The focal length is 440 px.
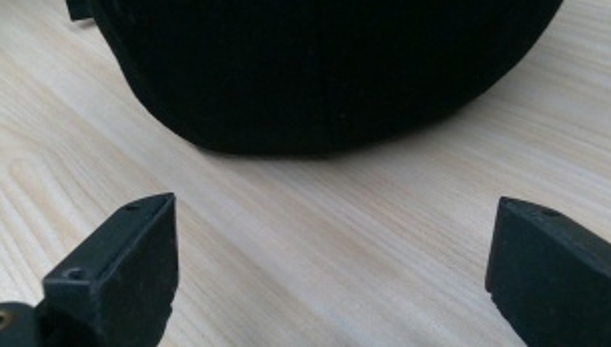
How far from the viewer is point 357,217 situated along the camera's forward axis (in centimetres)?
15.2

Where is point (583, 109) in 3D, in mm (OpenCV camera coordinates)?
(111, -25, 177)

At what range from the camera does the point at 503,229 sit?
0.091m

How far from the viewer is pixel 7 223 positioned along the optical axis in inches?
6.47

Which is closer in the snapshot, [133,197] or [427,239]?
[427,239]

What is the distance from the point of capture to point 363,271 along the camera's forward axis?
13.8 centimetres

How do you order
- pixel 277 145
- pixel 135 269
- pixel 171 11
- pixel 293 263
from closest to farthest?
pixel 135 269 → pixel 171 11 → pixel 293 263 → pixel 277 145

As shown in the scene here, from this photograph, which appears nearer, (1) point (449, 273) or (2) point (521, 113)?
(1) point (449, 273)

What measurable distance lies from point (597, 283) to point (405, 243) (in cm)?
7.7

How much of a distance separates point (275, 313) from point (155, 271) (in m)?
0.061

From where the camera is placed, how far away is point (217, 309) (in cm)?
13.3

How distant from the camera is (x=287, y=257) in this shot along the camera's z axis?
14.4 centimetres

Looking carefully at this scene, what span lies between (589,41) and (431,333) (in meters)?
0.164

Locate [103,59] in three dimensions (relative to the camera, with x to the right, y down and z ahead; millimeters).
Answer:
(-109, -61, 232)

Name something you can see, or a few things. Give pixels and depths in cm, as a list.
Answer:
- cap (317,37): 12.4 cm

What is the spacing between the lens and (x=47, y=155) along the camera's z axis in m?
0.187

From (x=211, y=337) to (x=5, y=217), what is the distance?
0.103 m

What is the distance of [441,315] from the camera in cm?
12.7
